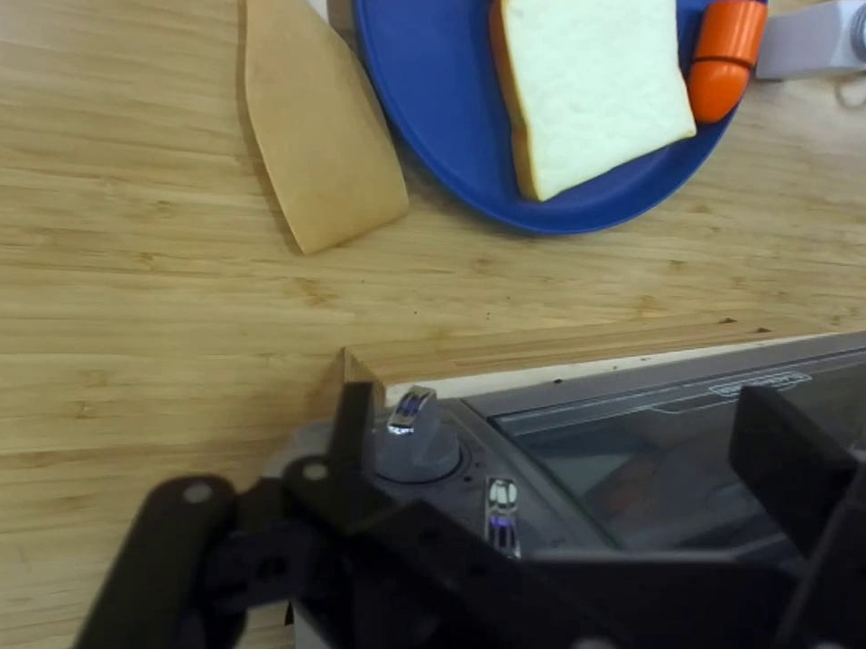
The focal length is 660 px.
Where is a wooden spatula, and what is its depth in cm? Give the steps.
Pixel: (313, 105)
Endpoints: (256, 134), (374, 94)
Apparent span = √((374 − 256)² + (134 − 94)²) = 125 px
Actual span ≈ 5.9 cm
Distance = focal length × actual span ÷ apparent span = 660 × 5.9 ÷ 125 = 31.2 cm
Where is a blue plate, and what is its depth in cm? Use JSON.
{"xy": [425, 43], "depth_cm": 32.2}
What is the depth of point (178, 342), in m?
0.32
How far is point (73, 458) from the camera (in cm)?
30.9
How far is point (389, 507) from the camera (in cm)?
9.9
